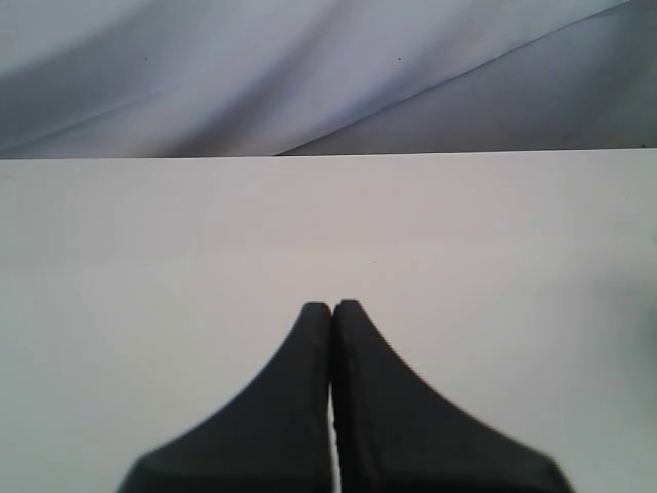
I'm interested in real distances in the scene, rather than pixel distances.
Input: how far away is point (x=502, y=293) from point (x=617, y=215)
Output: 215 millimetres.
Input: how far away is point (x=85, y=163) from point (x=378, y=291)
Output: 457 millimetres.
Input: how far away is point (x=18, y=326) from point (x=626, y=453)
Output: 442 millimetres.
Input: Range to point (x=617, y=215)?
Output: 560 millimetres.
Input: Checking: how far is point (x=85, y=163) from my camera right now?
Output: 680 millimetres.
